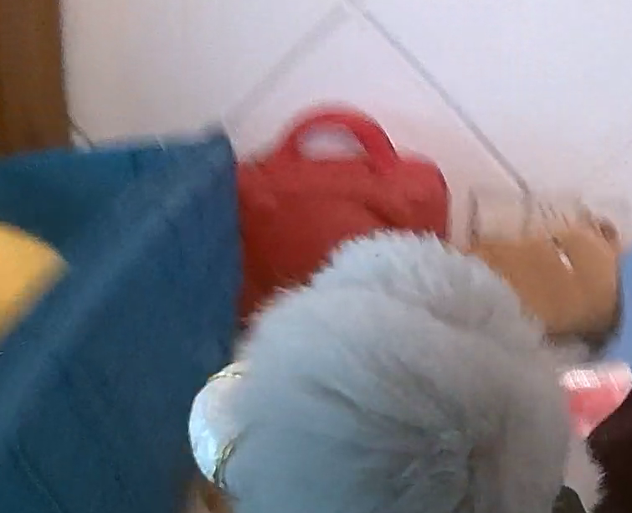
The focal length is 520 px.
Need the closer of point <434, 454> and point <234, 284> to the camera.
point <434, 454>
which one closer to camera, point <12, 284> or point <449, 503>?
point <449, 503>
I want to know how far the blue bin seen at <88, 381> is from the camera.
25.8cm
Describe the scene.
A slightly blurry close-up shows a fluffy grey object in front, with several items behind it against a pale wall with diagonal lines. A large blue fabric-like item holding something yellow is on the left, and a red item with a looped handle stands in the middle. A brown item and something pinkish-red are on the right.
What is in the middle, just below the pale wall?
A red bag-like item with a looped handle
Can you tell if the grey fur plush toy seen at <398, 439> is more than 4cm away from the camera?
yes
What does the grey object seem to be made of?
Soft, fluffy fur or faux fur
